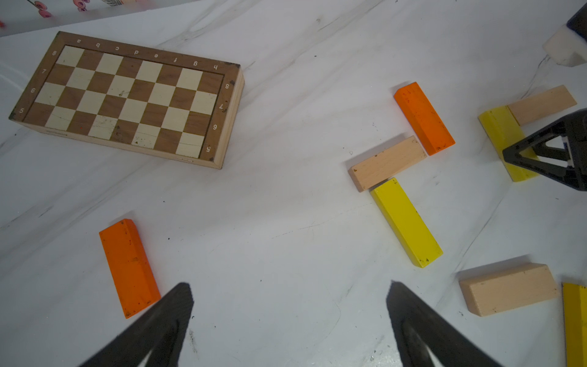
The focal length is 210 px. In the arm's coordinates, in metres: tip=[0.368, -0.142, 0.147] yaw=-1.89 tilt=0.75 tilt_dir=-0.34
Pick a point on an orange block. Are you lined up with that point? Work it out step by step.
Orange block: at (135, 284)
Going straight down, the gripper lands at: (289, 265)
Gap right in the image ≈ -0.154 m
Gap up in the image ≈ -0.015 m
Image right, in the arm's axes = (cos(yaw), sin(yaw)) = (cos(-1.89), sin(-1.89)) = (-0.314, -0.949)
Image up, in the arm's axes = (-sin(yaw), cos(yaw)) = (0.949, -0.314)
Move = gap right × image right + gap up × image up = -0.154 × (-0.314, -0.949) + (-0.015) × (0.949, -0.314) = (0.034, 0.151) m
Target = tip + move = (0.368, -0.142) + (0.034, 0.151) = (0.402, 0.009) m
Distance to move = √(0.034² + 0.151²) = 0.155 m
Lined up (within 0.02 m)? 0.155 ≥ 0.02, so no
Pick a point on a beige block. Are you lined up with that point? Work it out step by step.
Beige block: at (522, 286)
Going straight down, the gripper lands at: (289, 265)
Gap right in the image ≈ 0.238 m
Gap up in the image ≈ -0.020 m
Image right, in the arm's axes = (cos(yaw), sin(yaw)) = (cos(-1.89), sin(-1.89)) = (-0.314, -0.949)
Image up, in the arm's axes = (-sin(yaw), cos(yaw)) = (0.949, -0.314)
Move = gap right × image right + gap up × image up = 0.238 × (-0.314, -0.949) + (-0.020) × (0.949, -0.314) = (-0.094, -0.220) m
Target = tip + move = (0.368, -0.142) + (-0.094, -0.220) = (0.274, -0.362) m
Distance to move = √((-0.094)² + (-0.220)²) = 0.239 m
Lined up (within 0.02 m)? 0.239 ≥ 0.02, so no
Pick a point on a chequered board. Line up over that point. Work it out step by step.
Chequered board: at (102, 92)
Going straight down, the gripper lands at: (289, 265)
Gap right in the image ≈ -0.218 m
Gap up in the image ≈ 0.181 m
Image right, in the arm's axes = (cos(yaw), sin(yaw)) = (cos(-1.89), sin(-1.89)) = (-0.314, -0.949)
Image up, in the arm's axes = (-sin(yaw), cos(yaw)) = (0.949, -0.314)
Move = gap right × image right + gap up × image up = -0.218 × (-0.314, -0.949) + 0.181 × (0.949, -0.314) = (0.240, 0.150) m
Target = tip + move = (0.368, -0.142) + (0.240, 0.150) = (0.608, 0.008) m
Distance to move = √(0.240² + 0.150²) = 0.283 m
Already lined up (within 0.02 m)? 0.283 ≥ 0.02, so no
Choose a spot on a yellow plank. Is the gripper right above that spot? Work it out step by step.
Yellow plank: at (422, 249)
Going straight down, the gripper lands at: (289, 265)
Gap right in the image ≈ 0.141 m
Gap up in the image ≈ 0.014 m
Image right, in the arm's axes = (cos(yaw), sin(yaw)) = (cos(-1.89), sin(-1.89)) = (-0.314, -0.949)
Image up, in the arm's axes = (-sin(yaw), cos(yaw)) = (0.949, -0.314)
Move = gap right × image right + gap up × image up = 0.141 × (-0.314, -0.949) + 0.014 × (0.949, -0.314) = (-0.031, -0.138) m
Target = tip + move = (0.368, -0.142) + (-0.031, -0.138) = (0.337, -0.280) m
Distance to move = √((-0.031)² + (-0.138)²) = 0.141 m
Lined up (within 0.02 m)? 0.141 ≥ 0.02, so no
